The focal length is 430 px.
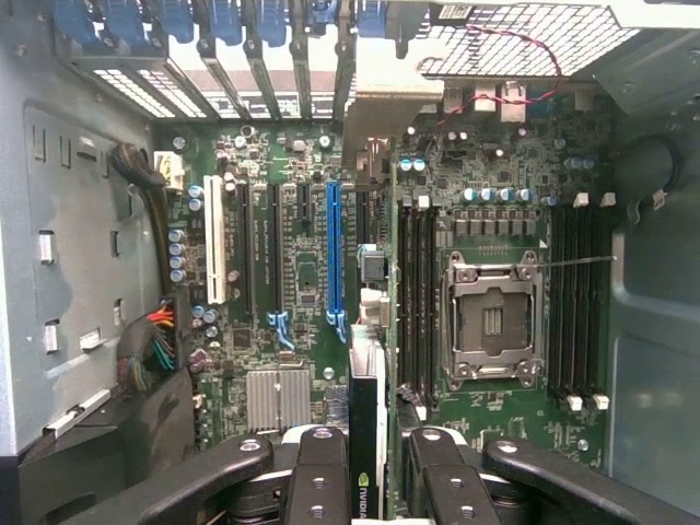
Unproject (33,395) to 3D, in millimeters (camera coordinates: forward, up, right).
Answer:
(169, -51, -125)

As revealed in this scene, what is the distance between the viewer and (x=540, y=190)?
0.31 metres

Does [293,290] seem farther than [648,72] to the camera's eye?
Yes

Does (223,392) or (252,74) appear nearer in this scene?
(252,74)

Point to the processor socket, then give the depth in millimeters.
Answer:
(492,316), 315 millimeters

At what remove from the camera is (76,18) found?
0.17 meters

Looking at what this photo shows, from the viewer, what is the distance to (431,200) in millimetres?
291

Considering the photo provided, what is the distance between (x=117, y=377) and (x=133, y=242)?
0.268 feet

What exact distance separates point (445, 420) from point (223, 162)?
0.808 ft

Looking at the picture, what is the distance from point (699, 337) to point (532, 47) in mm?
192

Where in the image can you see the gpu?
(368, 399)

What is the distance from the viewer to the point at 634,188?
29.3cm

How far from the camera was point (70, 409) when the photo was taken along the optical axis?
0.631ft

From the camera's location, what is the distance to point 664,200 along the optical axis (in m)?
0.27

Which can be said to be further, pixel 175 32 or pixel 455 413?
pixel 455 413

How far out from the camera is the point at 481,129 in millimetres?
304

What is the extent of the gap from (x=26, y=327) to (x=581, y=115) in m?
0.35

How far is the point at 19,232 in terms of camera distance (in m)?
0.16

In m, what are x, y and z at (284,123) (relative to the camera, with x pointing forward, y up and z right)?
(0.299, 0.101, -0.045)

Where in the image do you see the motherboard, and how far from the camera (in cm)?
(296, 286), 30.7 cm
